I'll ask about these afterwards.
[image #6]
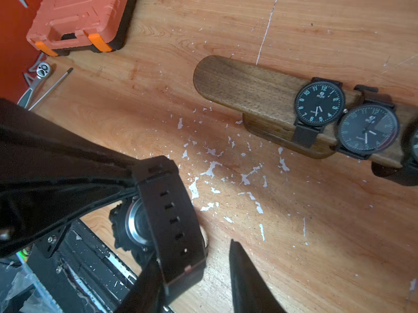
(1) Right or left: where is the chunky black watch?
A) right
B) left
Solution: A)
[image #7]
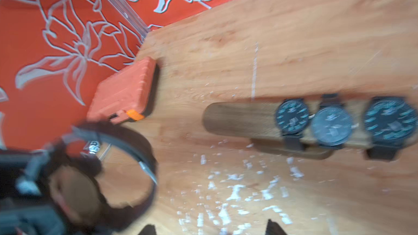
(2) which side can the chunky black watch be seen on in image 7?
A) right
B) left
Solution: A)
